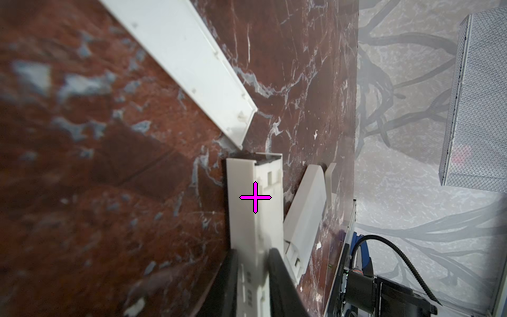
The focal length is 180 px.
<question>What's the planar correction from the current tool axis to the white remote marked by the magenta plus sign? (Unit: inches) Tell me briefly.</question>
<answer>Slide 0.1 inches right and 1.3 inches up.</answer>
